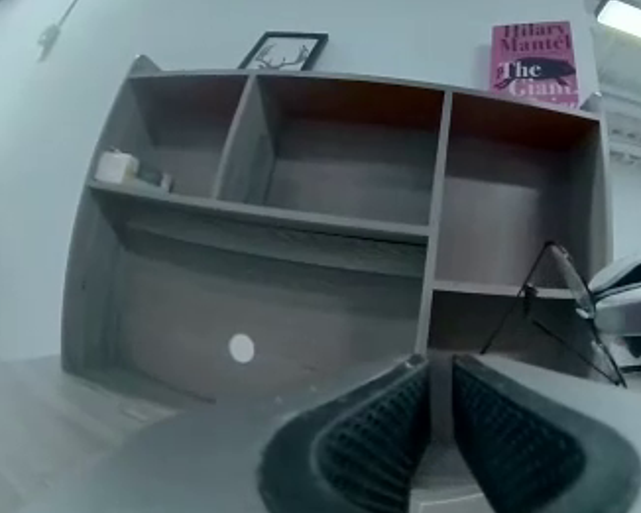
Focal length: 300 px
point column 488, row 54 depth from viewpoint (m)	0.459
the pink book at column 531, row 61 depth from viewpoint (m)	0.356
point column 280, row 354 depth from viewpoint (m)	0.535
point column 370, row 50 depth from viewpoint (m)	0.536
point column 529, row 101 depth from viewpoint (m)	0.310
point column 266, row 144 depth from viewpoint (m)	0.524
